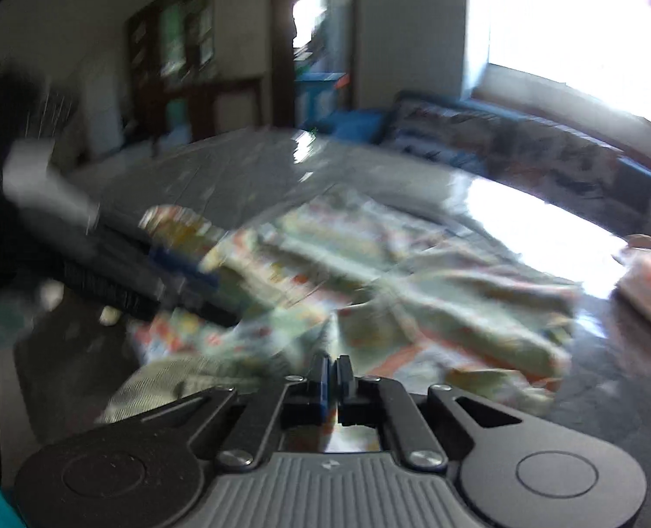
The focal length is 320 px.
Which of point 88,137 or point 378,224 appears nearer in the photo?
point 378,224

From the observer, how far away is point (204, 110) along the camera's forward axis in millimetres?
2824

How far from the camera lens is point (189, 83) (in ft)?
8.05

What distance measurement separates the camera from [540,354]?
197 millimetres

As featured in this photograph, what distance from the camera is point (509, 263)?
1.025 ft

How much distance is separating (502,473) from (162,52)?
5030mm

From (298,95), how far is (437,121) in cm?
160.1

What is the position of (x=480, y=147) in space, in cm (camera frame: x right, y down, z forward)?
(84.9, -66.2, 156.1)

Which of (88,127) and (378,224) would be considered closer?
(378,224)

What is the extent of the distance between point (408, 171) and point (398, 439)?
531 mm

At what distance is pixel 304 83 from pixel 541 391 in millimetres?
3504

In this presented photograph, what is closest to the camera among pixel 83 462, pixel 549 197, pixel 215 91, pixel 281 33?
pixel 83 462

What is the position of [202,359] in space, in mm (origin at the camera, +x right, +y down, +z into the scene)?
(-79, 60, 188)

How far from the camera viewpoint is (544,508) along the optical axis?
0.03 m

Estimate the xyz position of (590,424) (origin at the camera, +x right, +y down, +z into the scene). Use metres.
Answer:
(0.192, 0.112, 0.151)

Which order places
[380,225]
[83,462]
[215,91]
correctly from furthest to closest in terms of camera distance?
1. [215,91]
2. [380,225]
3. [83,462]

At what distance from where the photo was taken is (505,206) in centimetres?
44.4

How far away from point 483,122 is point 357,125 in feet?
2.33

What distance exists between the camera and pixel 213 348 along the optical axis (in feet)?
0.67

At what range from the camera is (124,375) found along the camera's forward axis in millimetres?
193

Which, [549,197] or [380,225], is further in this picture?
[549,197]

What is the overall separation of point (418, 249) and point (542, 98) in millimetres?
2390

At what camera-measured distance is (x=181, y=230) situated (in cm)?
30.0
